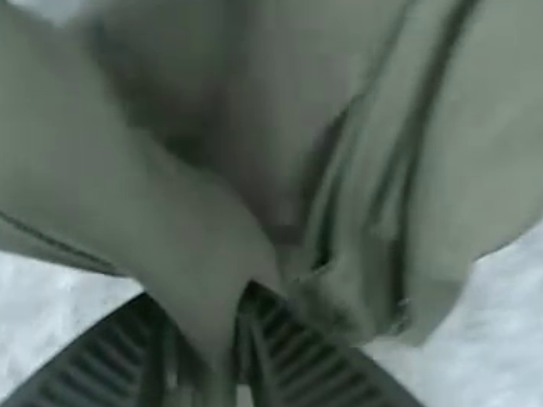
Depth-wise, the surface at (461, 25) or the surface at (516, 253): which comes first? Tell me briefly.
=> Looks like the surface at (461, 25).
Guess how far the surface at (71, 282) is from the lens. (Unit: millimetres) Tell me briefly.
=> Estimated at 233 mm.
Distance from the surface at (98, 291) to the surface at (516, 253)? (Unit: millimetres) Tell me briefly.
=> 136 mm
